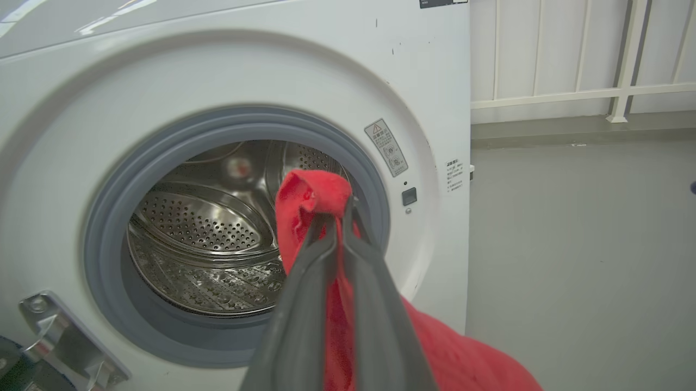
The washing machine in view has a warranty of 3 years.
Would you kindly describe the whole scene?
A dark gripper is holding a red cloth in front of an open, white front-loading washing machine. The machine's metal drum is visible inside a grey rubber seal. To the right are a plain grey floor and a white railing along a pale wall.
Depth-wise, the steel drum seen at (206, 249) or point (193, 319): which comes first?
point (193, 319)
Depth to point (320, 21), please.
about 24.2 cm
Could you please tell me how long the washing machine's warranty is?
The washing machine's warranty is 3 years.
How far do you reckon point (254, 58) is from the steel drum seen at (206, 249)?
about 58.4 cm
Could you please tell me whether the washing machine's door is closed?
No, it's open.
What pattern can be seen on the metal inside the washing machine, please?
Many small round holes.
